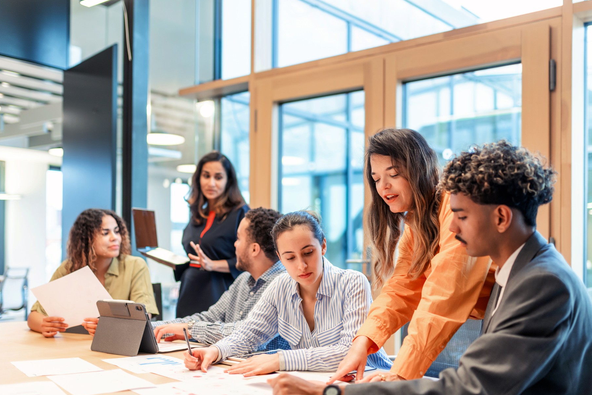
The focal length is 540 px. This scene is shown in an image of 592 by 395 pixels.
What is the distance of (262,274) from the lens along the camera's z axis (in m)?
2.31

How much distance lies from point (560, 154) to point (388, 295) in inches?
62.7

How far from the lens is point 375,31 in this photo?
359cm

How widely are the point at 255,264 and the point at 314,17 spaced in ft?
7.75

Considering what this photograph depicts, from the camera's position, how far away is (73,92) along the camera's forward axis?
14.0 ft

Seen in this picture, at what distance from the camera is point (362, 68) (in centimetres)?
350

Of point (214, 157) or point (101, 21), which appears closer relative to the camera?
point (214, 157)

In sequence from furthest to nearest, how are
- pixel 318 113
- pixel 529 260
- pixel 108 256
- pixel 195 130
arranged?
pixel 195 130 → pixel 318 113 → pixel 108 256 → pixel 529 260

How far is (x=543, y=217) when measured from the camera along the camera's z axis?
270 cm

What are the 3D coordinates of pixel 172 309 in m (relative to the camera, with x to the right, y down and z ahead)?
(-1.41, 1.27, 6.13)

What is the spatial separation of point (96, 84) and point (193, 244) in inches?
68.6

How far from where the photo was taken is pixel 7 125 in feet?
14.1

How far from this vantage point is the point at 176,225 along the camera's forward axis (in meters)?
5.53

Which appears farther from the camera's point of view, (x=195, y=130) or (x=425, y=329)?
(x=195, y=130)

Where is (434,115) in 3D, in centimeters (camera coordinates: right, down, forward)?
(91, -54, 352)

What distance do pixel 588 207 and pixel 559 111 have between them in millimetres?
512

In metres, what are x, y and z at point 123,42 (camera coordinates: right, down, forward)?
(-1.42, -1.27, 4.40)

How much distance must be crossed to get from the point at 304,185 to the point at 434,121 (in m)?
1.06

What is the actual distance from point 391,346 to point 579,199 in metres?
1.35

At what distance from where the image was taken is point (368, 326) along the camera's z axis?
153 centimetres

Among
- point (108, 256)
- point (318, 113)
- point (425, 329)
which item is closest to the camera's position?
point (425, 329)

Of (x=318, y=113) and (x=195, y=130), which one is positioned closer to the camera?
(x=318, y=113)

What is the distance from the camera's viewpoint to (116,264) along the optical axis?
8.86ft
